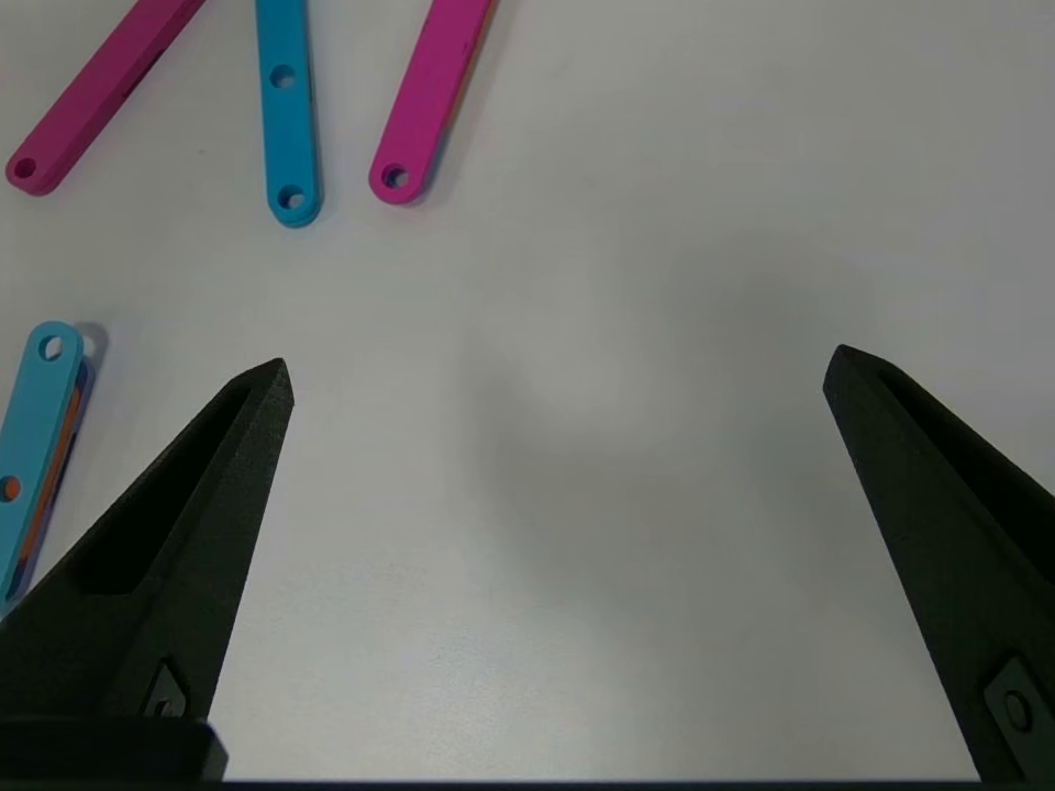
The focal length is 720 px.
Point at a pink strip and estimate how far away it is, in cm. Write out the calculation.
Position in the image: (433, 84)
Opposite edges: (400, 86), (453, 106)
Span in the image = sqrt((453 - 400)^2 + (106 - 86)^2) = 57 px
Physical span ≈ 2.1 cm
Depth = focal length * physical span / span in the image = 720 * 2.1 / 57 = 26.5 cm
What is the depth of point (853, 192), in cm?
24.0
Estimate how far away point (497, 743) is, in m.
0.216
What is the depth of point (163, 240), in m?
0.267
